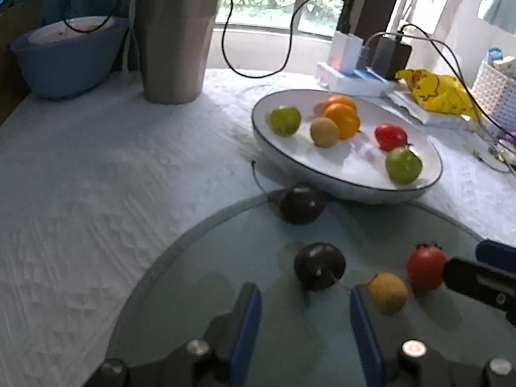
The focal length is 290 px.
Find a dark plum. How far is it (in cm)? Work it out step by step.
Position in the image: (318, 266)
Edges: (296, 275), (343, 256)
Span in pixels = sqrt((343 - 296)**2 + (275 - 256)**2) = 51 px
Physical span ~ 2.8 cm
Distance = focal length * physical span / span in pixels = 290 * 2.8 / 51 = 15.9 cm
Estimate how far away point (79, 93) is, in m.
0.25
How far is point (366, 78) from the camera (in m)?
0.39
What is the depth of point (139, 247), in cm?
15.5
